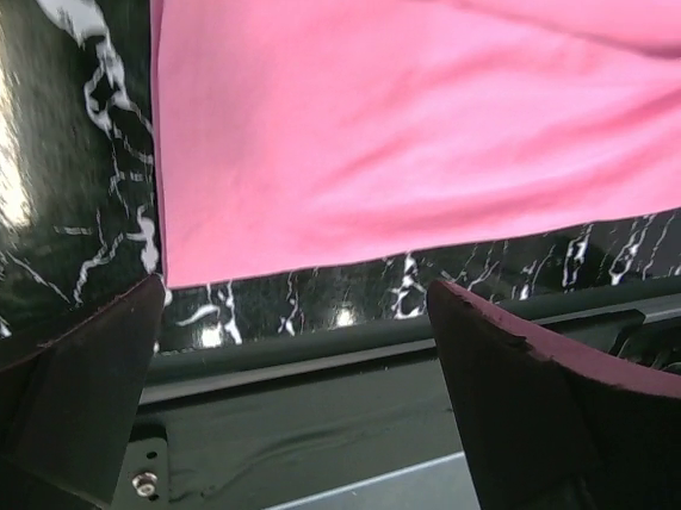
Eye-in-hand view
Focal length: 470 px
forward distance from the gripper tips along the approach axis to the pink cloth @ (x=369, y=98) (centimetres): 12.1
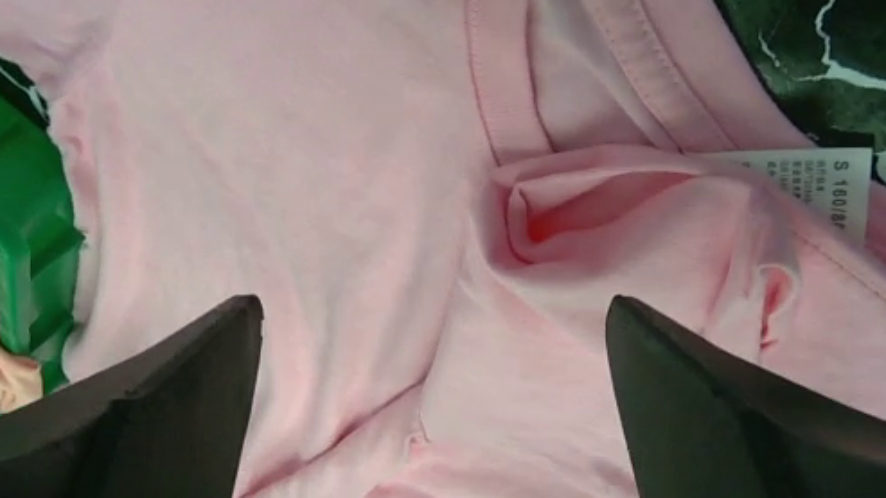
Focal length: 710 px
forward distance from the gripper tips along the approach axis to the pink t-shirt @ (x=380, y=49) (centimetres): 9.5
